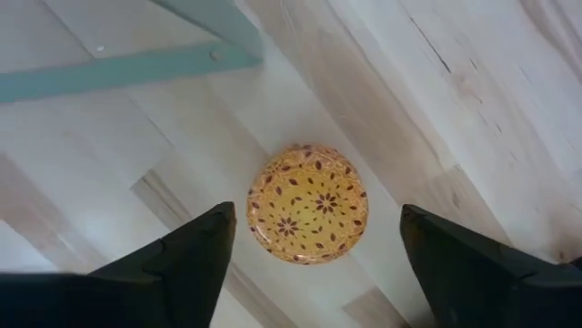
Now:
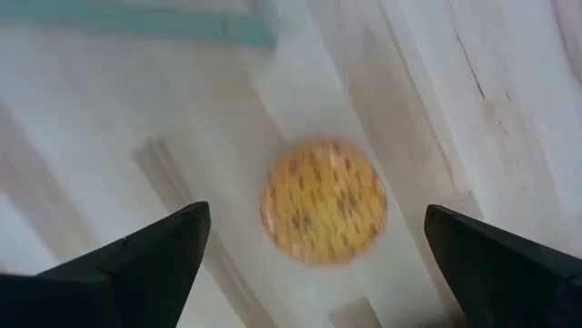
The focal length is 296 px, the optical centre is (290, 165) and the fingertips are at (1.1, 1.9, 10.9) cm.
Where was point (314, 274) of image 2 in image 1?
[313, 273]
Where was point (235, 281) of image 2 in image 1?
[246, 288]
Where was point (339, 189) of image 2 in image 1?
[316, 192]
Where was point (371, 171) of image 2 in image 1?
[345, 169]
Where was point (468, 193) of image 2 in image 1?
[457, 171]
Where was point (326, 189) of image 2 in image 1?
[304, 193]
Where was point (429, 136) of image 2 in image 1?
[405, 121]
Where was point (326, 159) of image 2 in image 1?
[298, 165]
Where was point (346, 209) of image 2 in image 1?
[327, 209]
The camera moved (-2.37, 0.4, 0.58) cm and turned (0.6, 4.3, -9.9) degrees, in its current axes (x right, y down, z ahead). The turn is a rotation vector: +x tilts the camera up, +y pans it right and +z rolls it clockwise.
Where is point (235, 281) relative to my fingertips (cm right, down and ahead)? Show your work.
Match in image 1: (246, 288)
Lens distortion: small
Without the rotation = (246, 288) rotated by (-0.6, -4.3, 9.9) degrees = (202, 282)
Shift in x = 202 − 235 = -33 px
Pixels from centre = 202 − 290 = -88 px
Depth = (focal length × move right − pixels from centre × move ahead) ÷ shift = (296 × (-2.37) − (-88) × 0.58) ÷ (-33) = (-701.52 − (-51.04)) ÷ (-33) = -650.48 ÷ (-33) = 19.7 cm
Right of the camera = (x − centre x) × depth ÷ focal length = (235 − 290) × 19.7 ÷ 296 = -3.7 cm
Down from the camera = (y − centre y) × depth ÷ focal length = (281 − 165) × 19.7 ÷ 296 = 7.7 cm
From the fingertips = (right, down, depth) − fingertips = (-3.7, 7.7, 19.7) − (1.1, 1.9, 10.9) = (-4.8, 5.8, 8.8) cm
Between the fingers? no
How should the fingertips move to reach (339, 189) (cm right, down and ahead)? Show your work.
Match in image 1: (316, 192)
Lens distortion: small
Without the rotation = (316, 192) rotated by (-0.6, -4.3, 9.9) degrees = (289, 197)
Shift in x = 289 − 339 = -50 px
Pixels from centre = 289 − 290 = -1 px
Depth = (focal length × move right − pixels from centre × move ahead) ÷ shift = (296 × (-2.37) − (-1) × 0.58) ÷ (-50) = (-701.52 − (-0.58)) ÷ (-50) = -700.94 ÷ (-50) = 14.0 cm
Right of the camera = (x − centre x) × depth ÷ focal length = (339 − 290) × 14.0 ÷ 296 = 2.3 cm
Down from the camera = (y − centre y) × depth ÷ focal length = (189 − 165) × 14.0 ÷ 296 = 1.1 cm
From the fingertips = (right, down, depth) − fingertips = (2.3, 1.1, 14.0) − (1.1, 1.9, 10.9) = (1.2, -0.8, 3.1) cm
Between the fingers? no
